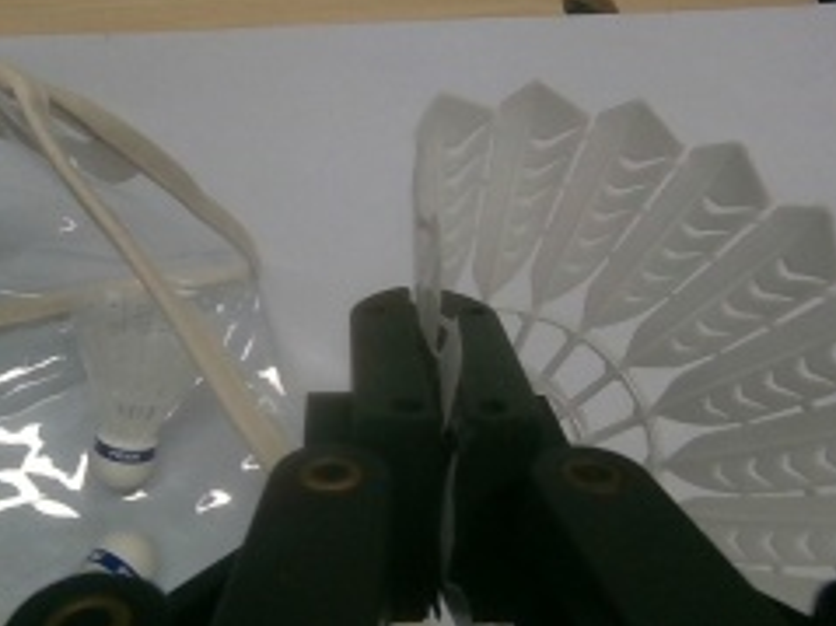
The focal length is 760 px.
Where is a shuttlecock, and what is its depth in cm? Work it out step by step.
Location: (138, 368)
Opposite edges: (127, 290), (151, 470)
Span in the image = √((151 - 127)² + (470 - 290)²) = 182 px
Real span ≈ 8.1 cm
Depth = focal length × real span / span in the image = 760 × 8.1 / 182 = 33.8 cm
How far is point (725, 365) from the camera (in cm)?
16.2
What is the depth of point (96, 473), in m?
0.330
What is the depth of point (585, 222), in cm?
15.8
